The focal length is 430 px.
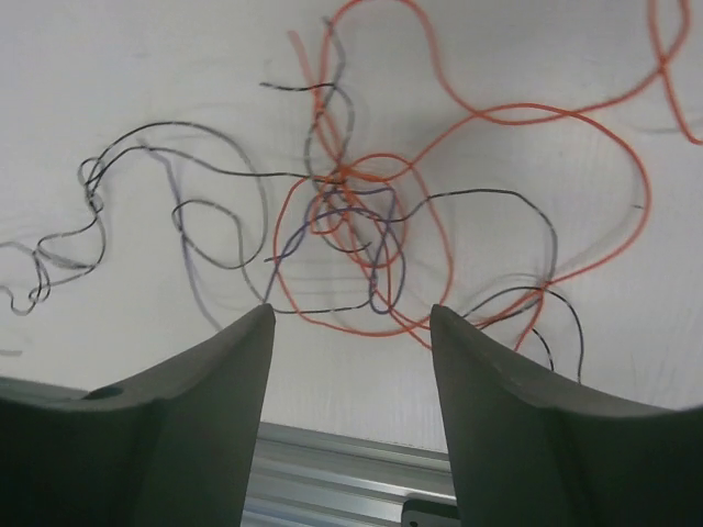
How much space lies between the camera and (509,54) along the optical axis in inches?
8.45

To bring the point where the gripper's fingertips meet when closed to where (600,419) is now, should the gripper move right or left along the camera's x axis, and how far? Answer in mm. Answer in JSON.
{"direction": "right", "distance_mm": 30}

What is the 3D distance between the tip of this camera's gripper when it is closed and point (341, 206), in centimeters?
12.8

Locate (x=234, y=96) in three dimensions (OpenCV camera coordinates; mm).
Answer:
(-71, -105, 257)

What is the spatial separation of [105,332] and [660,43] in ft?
1.357

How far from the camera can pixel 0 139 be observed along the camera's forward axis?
31.2cm

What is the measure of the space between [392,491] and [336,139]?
0.873 ft

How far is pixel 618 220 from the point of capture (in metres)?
0.228

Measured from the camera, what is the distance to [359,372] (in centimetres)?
30.5

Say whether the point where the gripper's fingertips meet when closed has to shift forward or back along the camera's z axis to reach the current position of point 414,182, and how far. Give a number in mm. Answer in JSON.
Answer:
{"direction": "forward", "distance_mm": 99}

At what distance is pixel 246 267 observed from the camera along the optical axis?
0.974 ft

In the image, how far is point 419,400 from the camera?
0.985ft

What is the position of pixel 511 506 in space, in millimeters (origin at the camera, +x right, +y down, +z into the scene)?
(29, 43, 77)

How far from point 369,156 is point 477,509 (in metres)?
0.196

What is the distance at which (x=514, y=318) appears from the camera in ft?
0.858

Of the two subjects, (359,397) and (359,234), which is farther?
(359,397)

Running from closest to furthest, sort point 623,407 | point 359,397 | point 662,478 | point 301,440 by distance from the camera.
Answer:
point 662,478, point 623,407, point 359,397, point 301,440

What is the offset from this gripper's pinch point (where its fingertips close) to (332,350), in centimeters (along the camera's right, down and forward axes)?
(-1.3, 4.0, 15.5)

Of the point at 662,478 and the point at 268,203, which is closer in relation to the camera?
the point at 662,478

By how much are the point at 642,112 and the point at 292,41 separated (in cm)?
18.6

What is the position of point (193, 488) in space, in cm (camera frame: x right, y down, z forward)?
(-3.0, 4.1, 7.9)

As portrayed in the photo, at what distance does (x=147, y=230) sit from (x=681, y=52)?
0.328m

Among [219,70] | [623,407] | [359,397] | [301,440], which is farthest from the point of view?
[301,440]

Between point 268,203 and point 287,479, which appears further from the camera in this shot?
point 287,479

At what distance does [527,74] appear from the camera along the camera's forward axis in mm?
216

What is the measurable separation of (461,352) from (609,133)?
17.2 centimetres

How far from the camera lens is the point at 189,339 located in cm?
33.3
